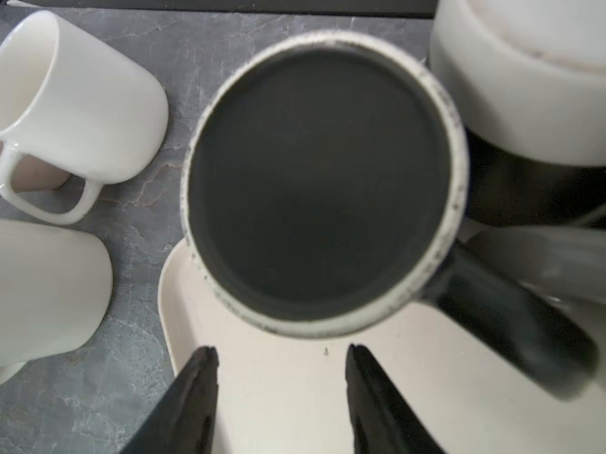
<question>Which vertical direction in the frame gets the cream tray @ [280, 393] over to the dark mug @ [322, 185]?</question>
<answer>up</answer>
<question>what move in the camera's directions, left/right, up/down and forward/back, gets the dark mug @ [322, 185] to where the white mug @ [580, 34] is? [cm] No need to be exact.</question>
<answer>right by 5 cm / up by 3 cm / back by 2 cm</answer>
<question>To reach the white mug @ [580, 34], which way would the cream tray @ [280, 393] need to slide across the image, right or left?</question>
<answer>right</answer>
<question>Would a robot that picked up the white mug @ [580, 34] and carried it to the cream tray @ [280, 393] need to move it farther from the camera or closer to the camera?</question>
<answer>farther</answer>
